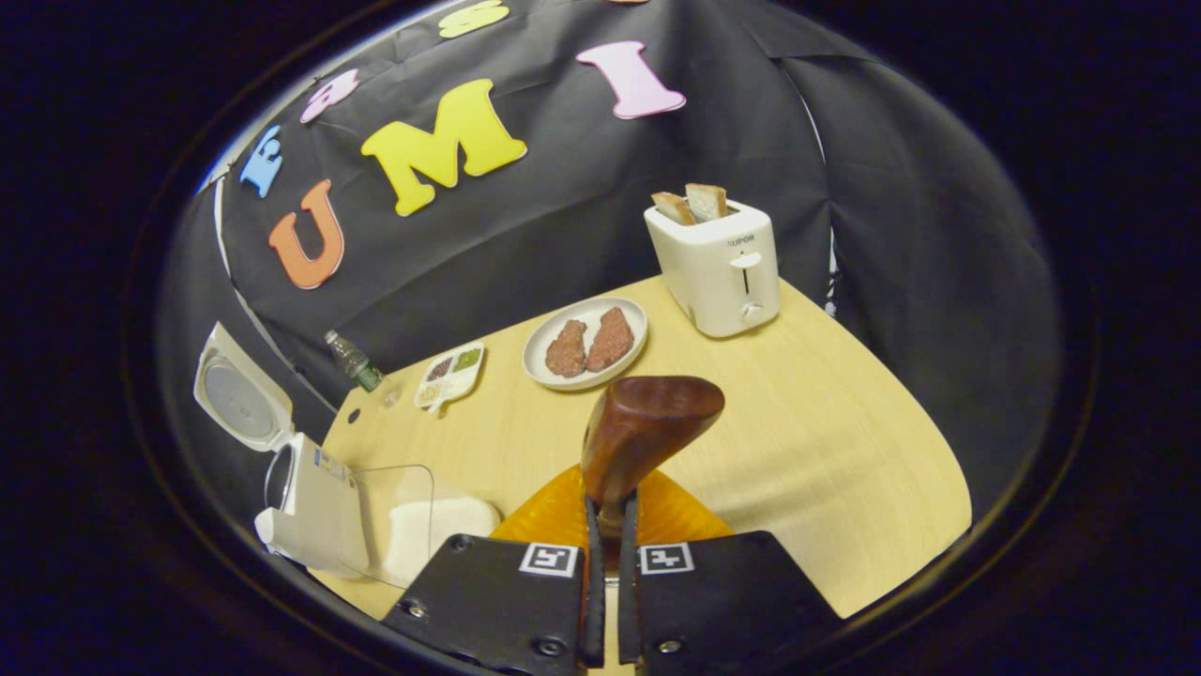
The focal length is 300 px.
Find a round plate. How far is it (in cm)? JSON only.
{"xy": [589, 308], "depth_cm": 52.7}
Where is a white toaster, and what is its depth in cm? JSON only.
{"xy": [715, 254], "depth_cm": 28.8}
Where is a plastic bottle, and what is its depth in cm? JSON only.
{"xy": [357, 364], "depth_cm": 46.1}
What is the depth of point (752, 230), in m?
0.270
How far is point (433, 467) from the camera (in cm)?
35.1
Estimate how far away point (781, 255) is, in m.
0.673
